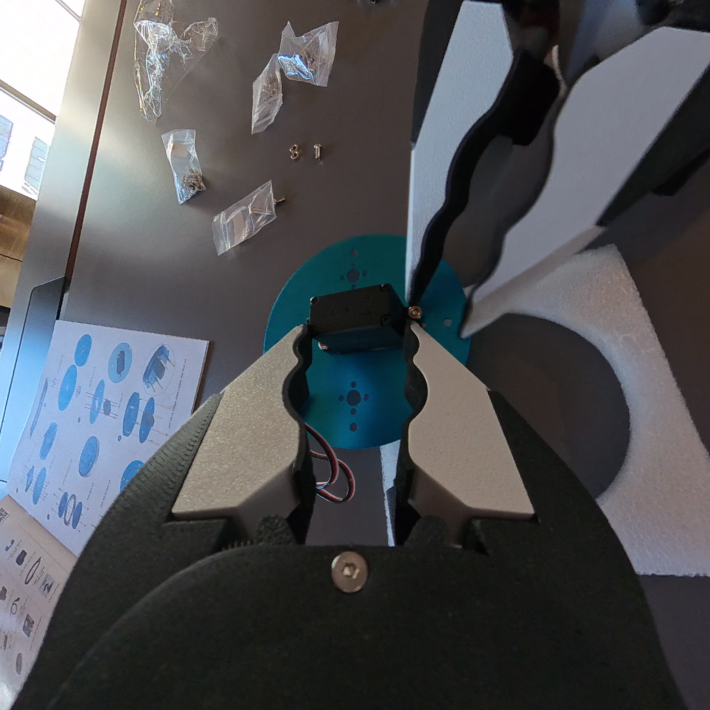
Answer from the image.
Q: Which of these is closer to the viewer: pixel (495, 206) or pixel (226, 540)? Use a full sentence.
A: Between pixel (226, 540) and pixel (495, 206), the nearer to the camera turns out to be pixel (226, 540).
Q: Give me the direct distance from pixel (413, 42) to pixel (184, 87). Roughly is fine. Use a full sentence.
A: From pixel (413, 42) to pixel (184, 87) it is 11 inches.
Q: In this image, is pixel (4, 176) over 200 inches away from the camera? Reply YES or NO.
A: NO.
